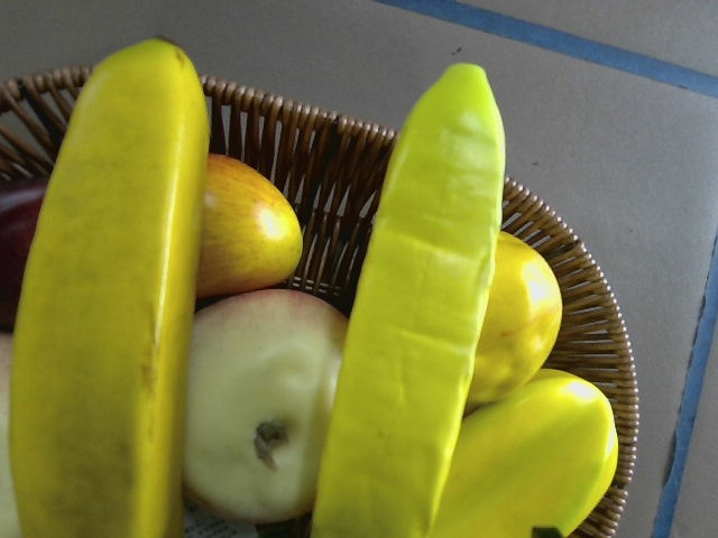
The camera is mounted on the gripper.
camera range to pixel <16, 364> - 12.8 cm
pixel <555, 291> depth estimate - 17.6 cm
camera proximity pixel <494, 489> vs pixel <626, 99> - pixel <494, 489>
